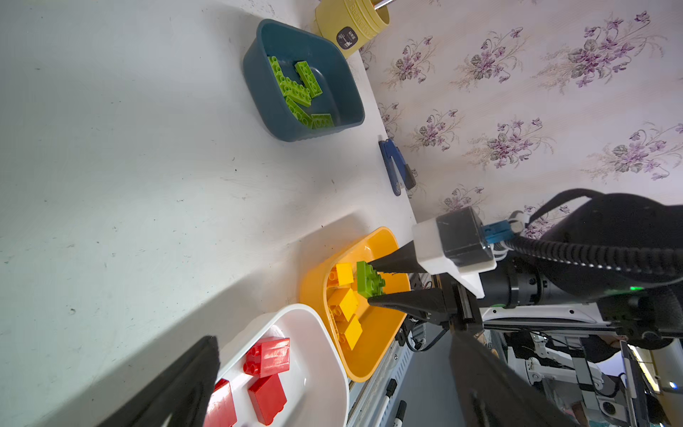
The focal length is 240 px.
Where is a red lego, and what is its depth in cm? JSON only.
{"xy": [266, 393], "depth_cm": 27.3}
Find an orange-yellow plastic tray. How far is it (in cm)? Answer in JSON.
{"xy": [380, 321], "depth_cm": 44.2}
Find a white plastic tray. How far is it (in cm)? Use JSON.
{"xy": [314, 380], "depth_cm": 32.4}
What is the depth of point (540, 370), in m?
1.14
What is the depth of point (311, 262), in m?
0.39
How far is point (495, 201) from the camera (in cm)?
72.9
